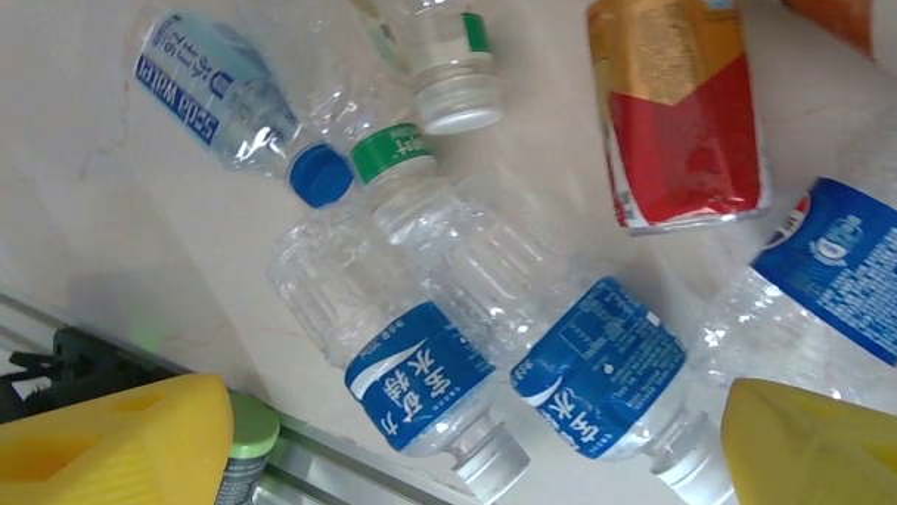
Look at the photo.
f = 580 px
> With pixel x growing to the right, is the red-and-orange bottle at (677, 95)'s x-coordinate larger or smaller than the gripper's in the camera image?
larger
> Would pulling the blue-labelled bottle at (404, 383) toward the red-and-orange bottle at (677, 95) mean dragging it to the left in the image?
no
